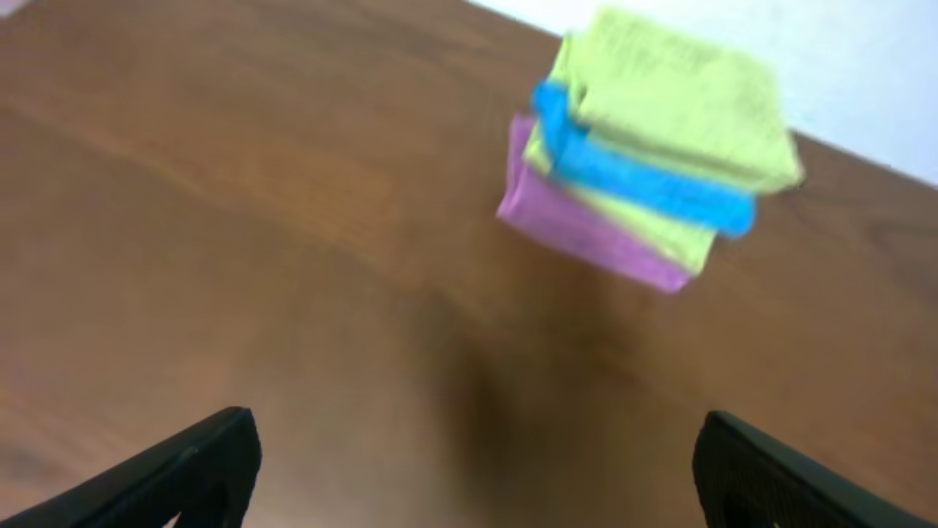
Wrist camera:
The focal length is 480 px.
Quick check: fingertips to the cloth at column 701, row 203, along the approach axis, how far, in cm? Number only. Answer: 23.9
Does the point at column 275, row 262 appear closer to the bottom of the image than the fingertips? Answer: no
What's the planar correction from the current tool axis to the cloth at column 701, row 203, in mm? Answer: 156 right, then 32 down
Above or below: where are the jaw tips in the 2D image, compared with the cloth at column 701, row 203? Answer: below
